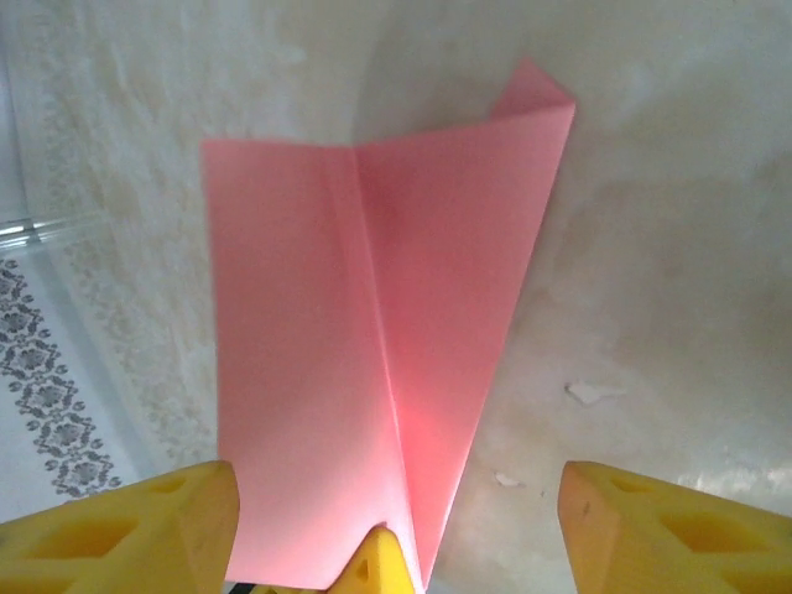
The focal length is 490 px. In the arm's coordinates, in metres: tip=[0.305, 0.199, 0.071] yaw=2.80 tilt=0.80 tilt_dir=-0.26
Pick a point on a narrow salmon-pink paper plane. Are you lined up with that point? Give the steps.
Narrow salmon-pink paper plane: pixel (373, 260)
Spot straight below the gripper: (565, 352)
Error right in the image ≈ -0.065 m
Error up in the image ≈ 0.011 m
Image right, in the arm's axes = (cos(yaw), sin(yaw)) = (cos(2.80), sin(2.80)) = (-0.942, 0.335)
Image up, in the arm's axes = (-sin(yaw), cos(yaw)) = (-0.335, -0.942)
Move = error right · image right + error up · image up = -0.065 · (-0.942, 0.335) + 0.011 · (-0.335, -0.942) = (0.058, -0.032) m
Goal = tip + move = (0.305, 0.199) + (0.058, -0.032) = (0.363, 0.167) m
Distance to move = √(0.058² + (-0.032)²) = 0.066 m
Lined up (within 0.02 m)? 0.066 ≥ 0.02, so no
